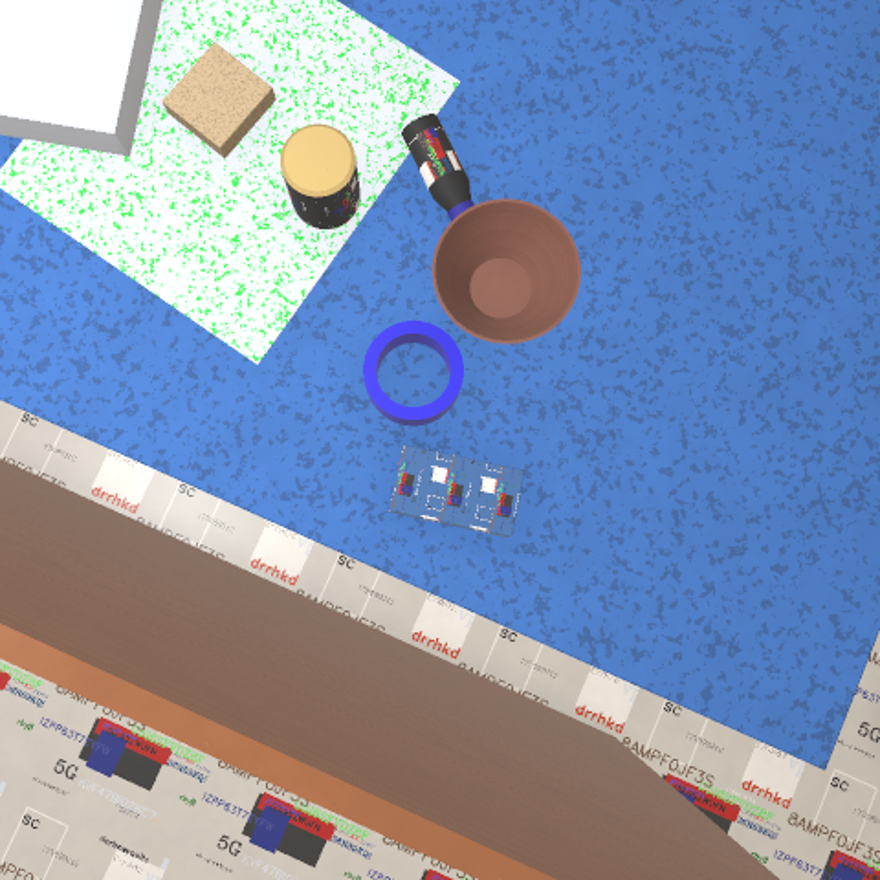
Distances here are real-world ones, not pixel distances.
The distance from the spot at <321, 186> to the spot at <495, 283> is 21.9 centimetres.
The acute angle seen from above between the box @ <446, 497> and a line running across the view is 12°.
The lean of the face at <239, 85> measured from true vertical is 90°.
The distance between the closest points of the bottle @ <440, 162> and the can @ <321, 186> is 6.3 centimetres.
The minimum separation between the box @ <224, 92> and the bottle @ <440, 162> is 14.5 centimetres.
